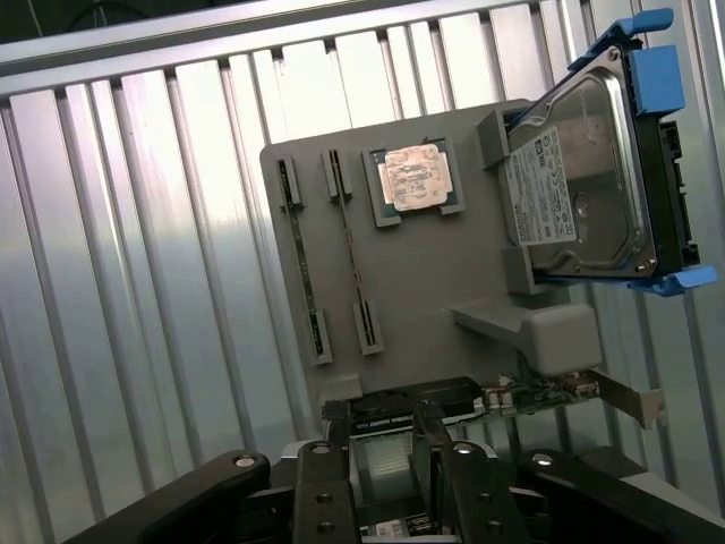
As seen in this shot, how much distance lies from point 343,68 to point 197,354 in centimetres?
23.8

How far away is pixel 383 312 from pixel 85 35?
0.967 feet

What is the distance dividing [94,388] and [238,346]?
0.363ft

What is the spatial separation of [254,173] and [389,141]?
102mm

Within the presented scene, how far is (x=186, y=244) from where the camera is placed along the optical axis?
0.327m

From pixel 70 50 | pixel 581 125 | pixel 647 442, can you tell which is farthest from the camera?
pixel 647 442

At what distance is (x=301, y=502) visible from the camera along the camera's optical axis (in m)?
0.083

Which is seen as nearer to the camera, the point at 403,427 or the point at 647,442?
the point at 403,427

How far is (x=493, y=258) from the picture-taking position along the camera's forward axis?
1.083 feet

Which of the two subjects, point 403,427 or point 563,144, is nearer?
point 563,144

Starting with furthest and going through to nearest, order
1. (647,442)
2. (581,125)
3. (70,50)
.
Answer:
(647,442), (70,50), (581,125)

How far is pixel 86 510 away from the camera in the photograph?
0.329 meters

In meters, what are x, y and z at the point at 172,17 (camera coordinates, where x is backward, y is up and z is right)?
(-0.322, 0.190, -0.138)

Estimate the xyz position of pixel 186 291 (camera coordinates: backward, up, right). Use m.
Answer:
(-0.328, -0.010, -0.129)

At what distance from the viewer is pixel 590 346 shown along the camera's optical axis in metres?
0.196

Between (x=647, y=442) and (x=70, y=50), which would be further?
(x=647, y=442)

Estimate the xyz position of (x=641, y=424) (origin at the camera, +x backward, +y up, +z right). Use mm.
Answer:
(-220, -73, 140)

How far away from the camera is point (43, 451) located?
1.070 feet

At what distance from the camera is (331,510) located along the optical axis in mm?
80

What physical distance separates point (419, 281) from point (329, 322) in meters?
0.072

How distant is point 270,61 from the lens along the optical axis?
12.87 inches

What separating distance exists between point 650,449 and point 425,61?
0.350 m

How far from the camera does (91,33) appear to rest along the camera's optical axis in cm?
32.0
